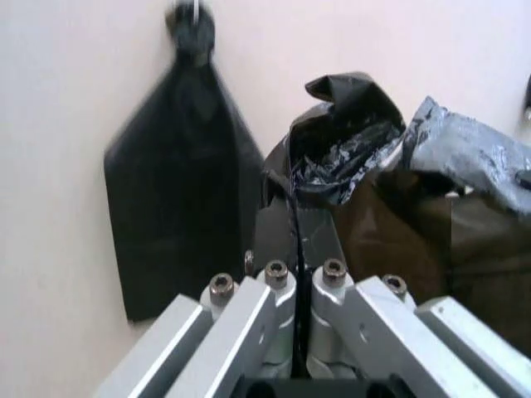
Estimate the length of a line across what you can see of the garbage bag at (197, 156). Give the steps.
Actual size ≈ 25.0 cm
Edges: (105, 170), (256, 148)
Size in the image = √((256 - 105)² + (170 - 148)²) = 153 px
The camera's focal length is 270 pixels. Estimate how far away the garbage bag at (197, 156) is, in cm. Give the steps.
Depth = focal length × actual size / size in the image = 270 × 25.0 / 153 = 44.1 cm
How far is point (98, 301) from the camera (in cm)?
46.4
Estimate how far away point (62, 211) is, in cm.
40.3
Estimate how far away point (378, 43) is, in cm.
63.0
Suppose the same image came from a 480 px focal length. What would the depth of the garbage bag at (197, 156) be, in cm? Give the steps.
Depth = focal length × actual size / size in the image = 480 × 25.0 / 153 = 78.4 cm
